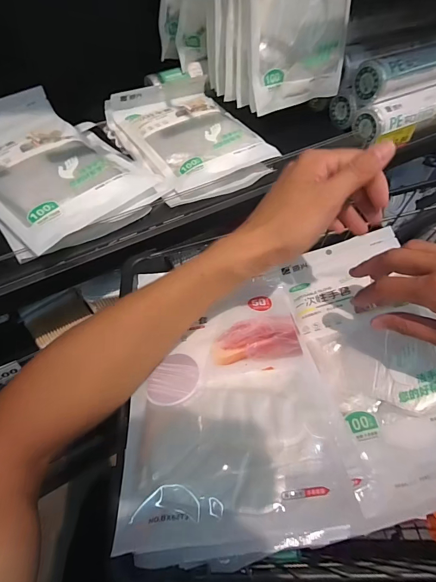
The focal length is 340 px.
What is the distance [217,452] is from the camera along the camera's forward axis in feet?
0.859

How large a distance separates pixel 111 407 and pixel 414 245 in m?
0.299

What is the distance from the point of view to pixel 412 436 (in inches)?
12.40

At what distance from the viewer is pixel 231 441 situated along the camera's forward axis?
0.266 meters

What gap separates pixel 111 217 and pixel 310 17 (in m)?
0.364

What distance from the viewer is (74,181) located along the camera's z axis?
1.303 feet

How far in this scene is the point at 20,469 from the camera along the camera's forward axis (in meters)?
0.247

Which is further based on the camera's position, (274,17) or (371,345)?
(274,17)

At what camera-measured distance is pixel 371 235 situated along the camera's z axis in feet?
1.472

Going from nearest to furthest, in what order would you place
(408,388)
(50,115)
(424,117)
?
(408,388), (50,115), (424,117)

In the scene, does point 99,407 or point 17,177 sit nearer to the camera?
point 99,407

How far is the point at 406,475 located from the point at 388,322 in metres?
0.162

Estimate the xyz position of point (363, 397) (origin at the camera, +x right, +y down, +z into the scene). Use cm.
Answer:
(14.6, 10.7, 34.5)

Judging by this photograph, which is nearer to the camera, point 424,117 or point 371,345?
point 371,345

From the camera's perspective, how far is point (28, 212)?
367 mm

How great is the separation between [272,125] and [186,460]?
64.2 cm

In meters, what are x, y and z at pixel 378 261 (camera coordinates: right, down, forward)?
(0.146, -0.026, 0.310)

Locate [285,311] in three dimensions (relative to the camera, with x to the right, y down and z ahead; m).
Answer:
(0.072, 0.022, 0.363)

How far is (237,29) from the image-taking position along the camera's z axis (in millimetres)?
448

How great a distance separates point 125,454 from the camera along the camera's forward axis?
0.901 ft

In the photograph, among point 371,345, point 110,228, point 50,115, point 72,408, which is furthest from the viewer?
point 50,115

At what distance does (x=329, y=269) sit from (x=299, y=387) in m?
0.198

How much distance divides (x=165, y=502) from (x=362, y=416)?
200 millimetres
